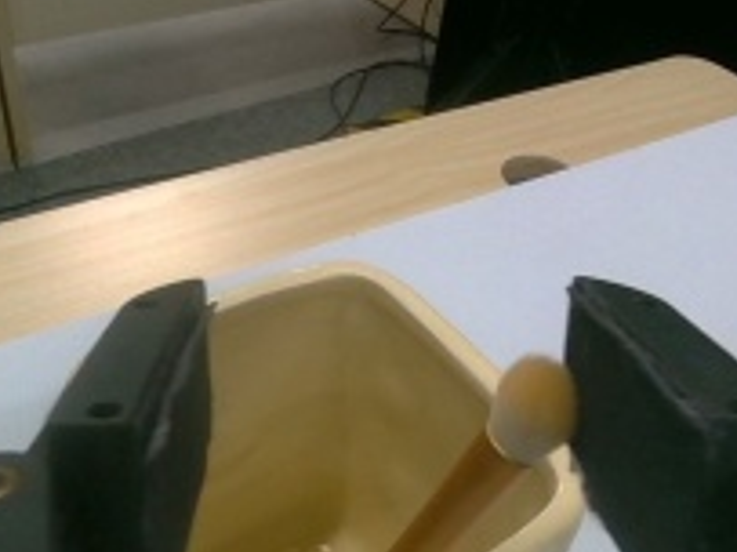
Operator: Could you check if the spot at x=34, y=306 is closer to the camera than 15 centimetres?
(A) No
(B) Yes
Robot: A
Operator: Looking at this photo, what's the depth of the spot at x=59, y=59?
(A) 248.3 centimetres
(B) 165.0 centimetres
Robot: B
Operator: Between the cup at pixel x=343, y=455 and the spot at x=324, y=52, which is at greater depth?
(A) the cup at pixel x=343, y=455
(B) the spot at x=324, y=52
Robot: B
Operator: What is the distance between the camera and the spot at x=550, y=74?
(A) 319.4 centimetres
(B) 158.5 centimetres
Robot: B
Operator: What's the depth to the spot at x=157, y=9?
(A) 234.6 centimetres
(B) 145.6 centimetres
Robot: B
